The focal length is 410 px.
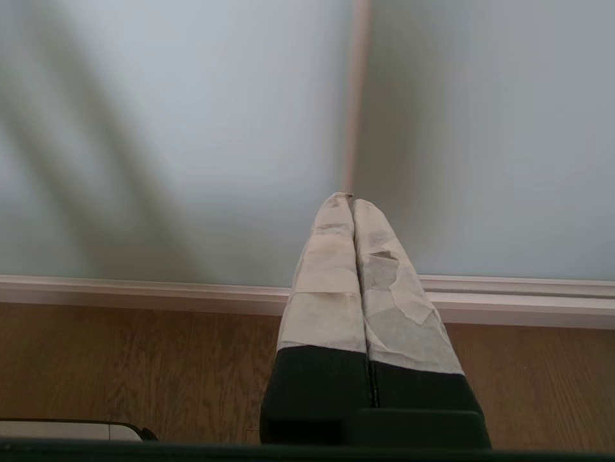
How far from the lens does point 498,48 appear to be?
16.48 inches

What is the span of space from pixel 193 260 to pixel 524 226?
0.570 metres

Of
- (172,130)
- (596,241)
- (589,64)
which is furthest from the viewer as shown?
(596,241)

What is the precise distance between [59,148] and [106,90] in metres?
0.141

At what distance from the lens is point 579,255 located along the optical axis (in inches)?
27.29

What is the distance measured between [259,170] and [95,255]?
40.6cm

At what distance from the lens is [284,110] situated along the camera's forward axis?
49.6 centimetres

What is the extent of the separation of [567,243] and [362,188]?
1.199ft

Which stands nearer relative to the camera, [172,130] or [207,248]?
[172,130]

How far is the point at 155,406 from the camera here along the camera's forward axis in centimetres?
77.2

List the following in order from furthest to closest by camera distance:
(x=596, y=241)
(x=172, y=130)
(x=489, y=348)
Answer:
(x=489, y=348), (x=596, y=241), (x=172, y=130)

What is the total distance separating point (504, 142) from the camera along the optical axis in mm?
513

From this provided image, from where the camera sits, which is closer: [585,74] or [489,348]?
[585,74]

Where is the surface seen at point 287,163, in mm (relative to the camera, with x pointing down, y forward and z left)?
(-92, 565, 28)

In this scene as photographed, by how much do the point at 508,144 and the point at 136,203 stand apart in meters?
0.544

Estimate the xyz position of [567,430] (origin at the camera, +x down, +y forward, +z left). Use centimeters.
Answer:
(37.0, 75.1, -48.2)

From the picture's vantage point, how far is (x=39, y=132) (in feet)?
1.783

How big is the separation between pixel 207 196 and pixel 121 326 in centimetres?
43.4

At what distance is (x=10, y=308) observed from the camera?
2.967 ft

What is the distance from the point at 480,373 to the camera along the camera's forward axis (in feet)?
2.678

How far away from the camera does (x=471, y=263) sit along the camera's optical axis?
725 mm

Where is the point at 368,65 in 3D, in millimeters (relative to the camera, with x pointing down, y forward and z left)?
(-178, 443, -65)

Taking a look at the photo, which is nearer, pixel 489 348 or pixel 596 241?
pixel 596 241
